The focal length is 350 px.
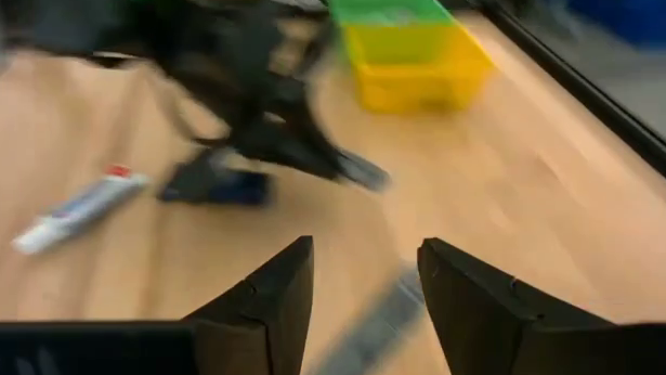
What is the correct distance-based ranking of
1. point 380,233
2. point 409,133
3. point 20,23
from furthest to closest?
1. point 409,133
2. point 380,233
3. point 20,23

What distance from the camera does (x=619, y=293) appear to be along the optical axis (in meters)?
0.275

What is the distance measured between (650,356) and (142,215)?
32.8 centimetres

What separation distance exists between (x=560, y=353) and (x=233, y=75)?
0.213 metres

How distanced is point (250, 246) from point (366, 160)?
14.3 centimetres

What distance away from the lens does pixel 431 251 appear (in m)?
0.095

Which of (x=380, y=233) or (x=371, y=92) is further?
(x=371, y=92)

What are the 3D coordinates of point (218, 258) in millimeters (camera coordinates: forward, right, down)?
(277, -90, 56)

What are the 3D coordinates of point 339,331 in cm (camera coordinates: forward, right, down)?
(24.6, 0.5, 10.0)

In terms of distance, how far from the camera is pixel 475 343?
0.073m

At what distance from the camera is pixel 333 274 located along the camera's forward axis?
0.898 feet

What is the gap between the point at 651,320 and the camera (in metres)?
0.263

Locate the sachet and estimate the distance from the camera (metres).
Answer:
(373, 319), 0.251 metres

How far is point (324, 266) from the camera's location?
0.913 feet

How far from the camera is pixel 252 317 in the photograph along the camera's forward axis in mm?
60

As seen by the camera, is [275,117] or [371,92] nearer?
[275,117]

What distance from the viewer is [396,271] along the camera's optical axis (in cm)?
27.8

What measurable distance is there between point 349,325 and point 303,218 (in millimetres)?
99
